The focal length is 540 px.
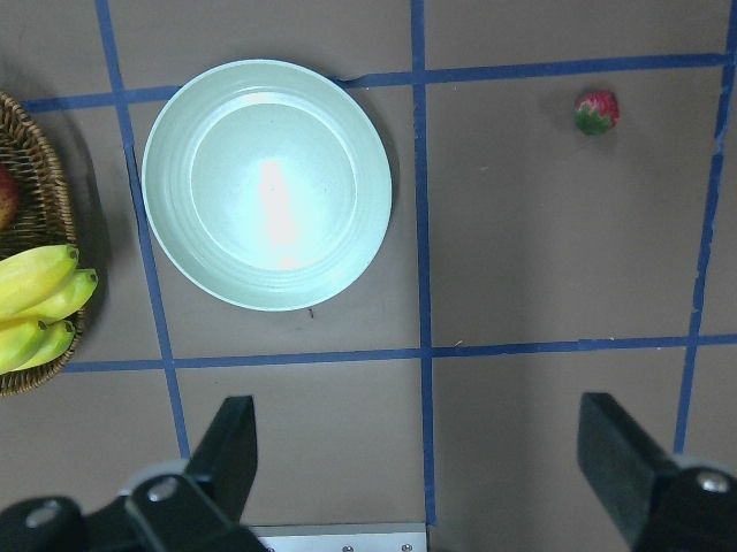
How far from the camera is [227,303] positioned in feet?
1.571

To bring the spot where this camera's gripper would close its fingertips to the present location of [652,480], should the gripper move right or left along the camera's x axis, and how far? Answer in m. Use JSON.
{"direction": "right", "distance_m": 0.043}

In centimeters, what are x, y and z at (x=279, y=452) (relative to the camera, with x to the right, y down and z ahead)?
(-9.6, 17.4, 52.5)

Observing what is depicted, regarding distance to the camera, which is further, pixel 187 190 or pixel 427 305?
pixel 427 305

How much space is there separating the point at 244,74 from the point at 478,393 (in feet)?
1.114

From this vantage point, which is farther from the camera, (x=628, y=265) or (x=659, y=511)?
(x=628, y=265)

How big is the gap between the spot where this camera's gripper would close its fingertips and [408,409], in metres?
0.361

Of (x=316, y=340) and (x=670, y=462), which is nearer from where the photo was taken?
(x=670, y=462)

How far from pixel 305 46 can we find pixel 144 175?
160mm

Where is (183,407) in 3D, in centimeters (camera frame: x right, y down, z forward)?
(-18.5, 12.7, 51.2)

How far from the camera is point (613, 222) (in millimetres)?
450

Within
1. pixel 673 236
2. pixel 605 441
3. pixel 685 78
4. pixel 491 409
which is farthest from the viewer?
pixel 491 409

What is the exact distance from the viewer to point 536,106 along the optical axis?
423 mm

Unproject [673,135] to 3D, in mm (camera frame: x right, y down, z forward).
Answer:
(235, -111, 428)

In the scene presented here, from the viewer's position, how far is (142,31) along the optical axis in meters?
0.412

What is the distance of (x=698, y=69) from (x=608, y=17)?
8.2 centimetres

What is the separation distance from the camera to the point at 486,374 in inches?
19.50

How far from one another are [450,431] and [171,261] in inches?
11.84

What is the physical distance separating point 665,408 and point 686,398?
2.2 centimetres

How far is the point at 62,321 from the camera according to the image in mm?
425

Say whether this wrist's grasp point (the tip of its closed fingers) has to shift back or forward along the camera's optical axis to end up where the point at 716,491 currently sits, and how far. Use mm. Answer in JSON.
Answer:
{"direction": "back", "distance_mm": 65}

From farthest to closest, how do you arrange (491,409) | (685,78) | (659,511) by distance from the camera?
(491,409) → (685,78) → (659,511)

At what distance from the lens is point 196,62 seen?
419 mm

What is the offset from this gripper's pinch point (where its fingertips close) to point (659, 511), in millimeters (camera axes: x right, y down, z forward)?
(36, 2, -68)

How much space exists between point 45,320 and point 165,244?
0.104 meters

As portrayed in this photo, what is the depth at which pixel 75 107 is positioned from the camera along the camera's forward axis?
43.1cm

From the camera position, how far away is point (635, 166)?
436mm
